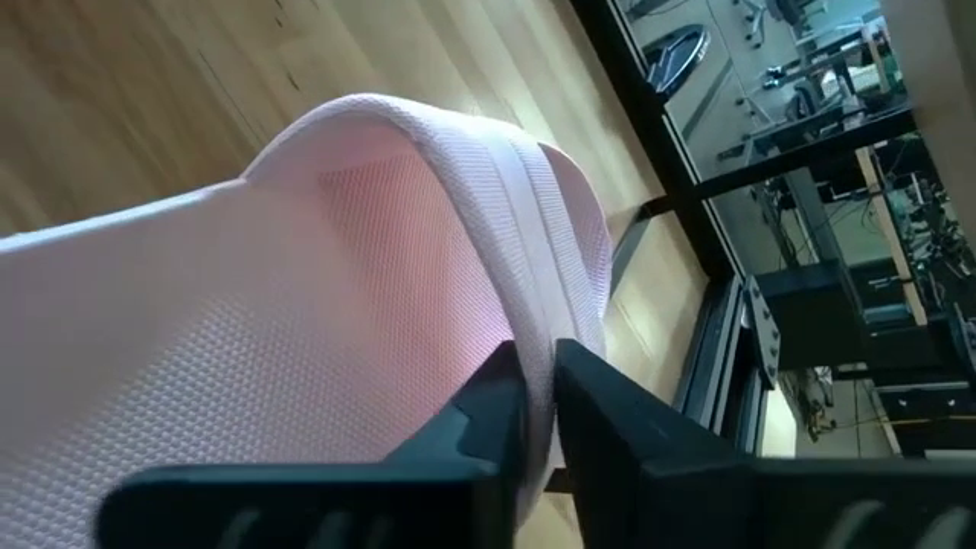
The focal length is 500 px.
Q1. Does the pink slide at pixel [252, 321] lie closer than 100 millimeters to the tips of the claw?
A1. yes

